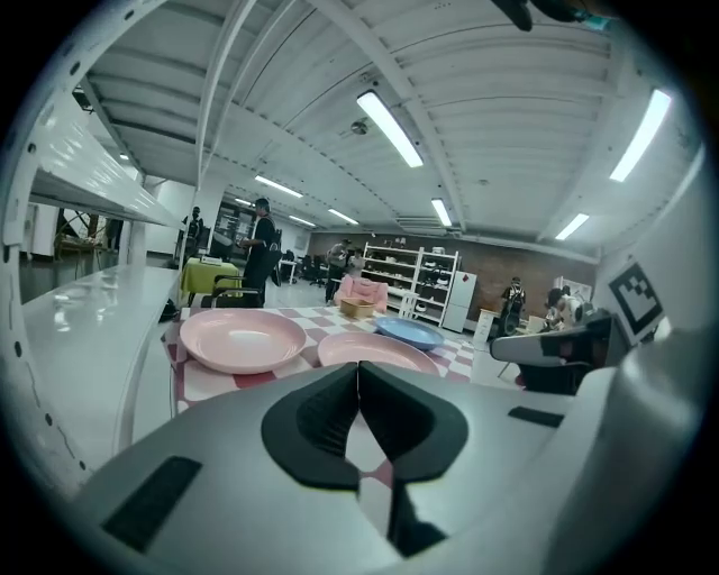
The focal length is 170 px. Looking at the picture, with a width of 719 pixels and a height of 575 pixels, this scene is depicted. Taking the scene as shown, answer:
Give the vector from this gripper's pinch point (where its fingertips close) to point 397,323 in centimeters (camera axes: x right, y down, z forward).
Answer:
(16.1, 12.2, 56.6)

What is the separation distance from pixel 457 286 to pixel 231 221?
716.6 centimetres

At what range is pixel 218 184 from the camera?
3.696 metres

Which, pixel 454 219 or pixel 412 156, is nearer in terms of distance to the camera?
pixel 412 156

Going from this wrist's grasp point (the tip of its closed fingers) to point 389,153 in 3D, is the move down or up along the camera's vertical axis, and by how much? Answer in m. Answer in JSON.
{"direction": "up", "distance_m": 2.081}

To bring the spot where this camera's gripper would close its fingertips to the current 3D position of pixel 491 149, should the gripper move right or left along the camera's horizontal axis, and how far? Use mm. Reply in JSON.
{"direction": "right", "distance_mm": 1744}

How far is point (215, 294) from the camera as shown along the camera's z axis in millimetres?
973

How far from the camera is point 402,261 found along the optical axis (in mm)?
5156

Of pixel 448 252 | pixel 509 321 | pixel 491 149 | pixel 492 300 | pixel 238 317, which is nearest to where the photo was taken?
pixel 238 317

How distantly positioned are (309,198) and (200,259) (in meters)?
3.950

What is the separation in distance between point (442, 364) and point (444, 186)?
134.62 inches

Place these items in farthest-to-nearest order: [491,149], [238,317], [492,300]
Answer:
[492,300]
[491,149]
[238,317]

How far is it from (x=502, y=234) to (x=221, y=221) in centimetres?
854.0

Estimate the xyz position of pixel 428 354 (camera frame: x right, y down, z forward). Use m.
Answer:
(0.215, 0.217, 0.457)

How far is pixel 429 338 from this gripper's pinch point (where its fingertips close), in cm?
56.1

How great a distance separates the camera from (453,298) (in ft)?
12.814

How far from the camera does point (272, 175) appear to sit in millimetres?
3591

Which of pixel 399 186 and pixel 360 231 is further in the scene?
pixel 360 231

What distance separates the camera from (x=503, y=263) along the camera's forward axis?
3678 mm

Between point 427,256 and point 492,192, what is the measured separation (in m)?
2.451

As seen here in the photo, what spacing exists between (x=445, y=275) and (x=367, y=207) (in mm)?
2924

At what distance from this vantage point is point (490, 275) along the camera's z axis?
152.06 inches

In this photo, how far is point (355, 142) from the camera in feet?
7.079

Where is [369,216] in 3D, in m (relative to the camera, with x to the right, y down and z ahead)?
(0.432, -2.196, 5.453)

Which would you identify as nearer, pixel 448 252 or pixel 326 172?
pixel 326 172

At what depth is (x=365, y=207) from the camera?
4778mm

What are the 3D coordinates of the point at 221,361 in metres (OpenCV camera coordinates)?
(-0.223, 0.133, 0.223)
